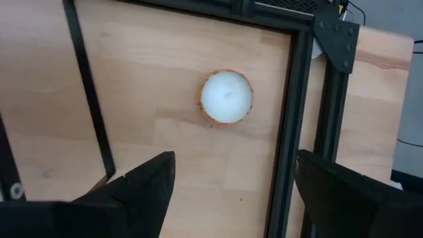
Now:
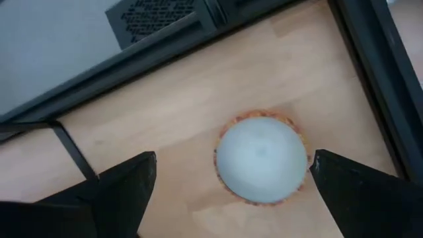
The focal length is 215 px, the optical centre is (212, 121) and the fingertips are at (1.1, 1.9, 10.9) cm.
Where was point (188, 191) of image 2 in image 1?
[162, 102]
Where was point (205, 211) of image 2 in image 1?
[168, 120]
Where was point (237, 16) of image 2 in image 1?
[251, 17]
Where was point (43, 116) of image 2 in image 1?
out of view
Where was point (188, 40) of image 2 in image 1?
[217, 9]
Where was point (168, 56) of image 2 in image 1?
[200, 10]
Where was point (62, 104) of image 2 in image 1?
out of view
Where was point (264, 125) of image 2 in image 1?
[238, 81]
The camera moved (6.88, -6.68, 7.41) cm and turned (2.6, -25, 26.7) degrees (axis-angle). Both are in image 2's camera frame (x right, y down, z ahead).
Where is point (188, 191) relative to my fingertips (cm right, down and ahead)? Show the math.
In image 1: (162, 102)
Lens distortion: small
Without the rotation = (162, 102) rotated by (-2.6, 25, -26.7) degrees = (253, 114)
Disparity in y = 114 − 191 = -77 px
Pixels from centre = 114 − 121 = -7 px
Depth = (focal length × move down − pixels from centre × move ahead) / disparity = (215 × (-6.68) − (-7) × 7.41) / (-77) = (-1436.2 − (-51.87)) / (-77) = -1384.33 / (-77) = 18.0 cm
Right of the camera = (x − centre x) × depth / focal length = (188 − 212) × 18.0 / 215 = -2.0 cm
Down from the camera = (y − centre y) × depth / focal length = (191 − 121) × 18.0 / 215 = 5.9 cm
From the fingertips = (right, down, depth) − fingertips = (-2.0, 5.9, 18.0) − (1.1, 1.9, 10.9) = (-3.1, 4.0, 7.1) cm
Would the fingertips close on that exact spot? no
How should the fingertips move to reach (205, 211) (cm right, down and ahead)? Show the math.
In image 1: (168, 120)
Lens distortion: small
Without the rotation = (168, 120) rotated by (-2.6, 25, -26.7) degrees = (267, 128)
Disparity in y = 128 − 211 = -83 px
Pixels from centre = 128 − 121 = 7 px
Depth = (focal length × move down − pixels from centre × move ahead) / disparity = (215 × (-6.68) − 7 × 7.41) / (-83) = (-1436.2 − 51.87) / (-83) = -1488.07 / (-83) = 17.9 cm
Right of the camera = (x − centre x) × depth / focal length = (205 − 212) × 17.9 / 215 = -0.6 cm
Down from the camera = (y − centre y) × depth / focal length = (211 − 121) × 17.9 / 215 = 7.5 cm
From the fingertips = (right, down, depth) − fingertips = (-0.6, 7.5, 17.9) − (1.1, 1.9, 10.9) = (-1.7, 5.6, 7.0) cm
Would the fingertips close on that exact spot? no
